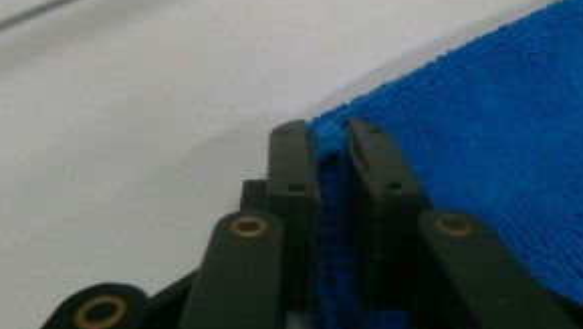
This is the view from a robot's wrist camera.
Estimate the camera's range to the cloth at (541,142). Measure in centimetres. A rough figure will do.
It's roughly 10 centimetres from the lens.
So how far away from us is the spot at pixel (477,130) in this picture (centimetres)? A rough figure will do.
Roughly 10 centimetres.
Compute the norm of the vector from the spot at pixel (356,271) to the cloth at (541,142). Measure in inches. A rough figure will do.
That's roughly 2 inches.
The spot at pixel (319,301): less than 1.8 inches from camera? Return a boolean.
False
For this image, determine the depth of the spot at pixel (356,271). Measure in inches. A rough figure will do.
Approximately 3 inches.
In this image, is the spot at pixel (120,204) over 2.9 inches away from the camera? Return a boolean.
True
